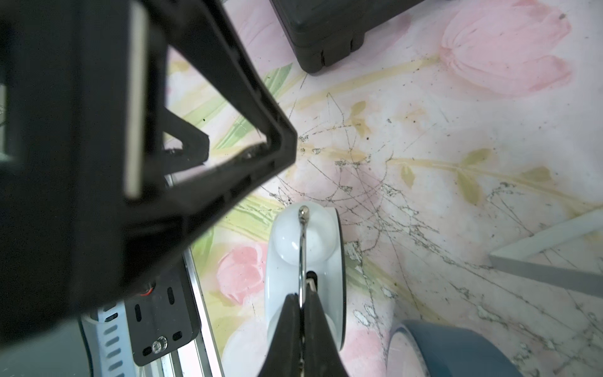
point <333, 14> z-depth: 17.9 cm
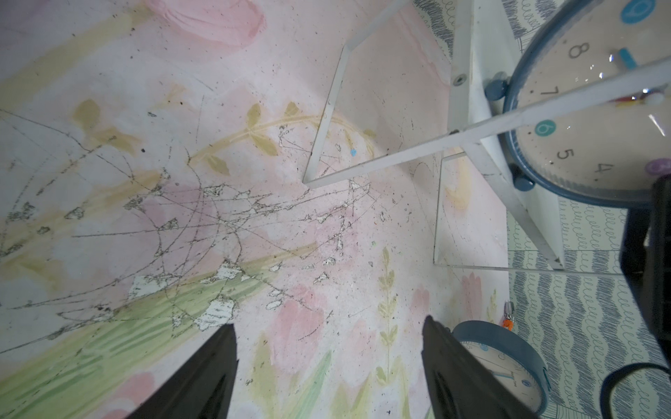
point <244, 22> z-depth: 23.0 cm
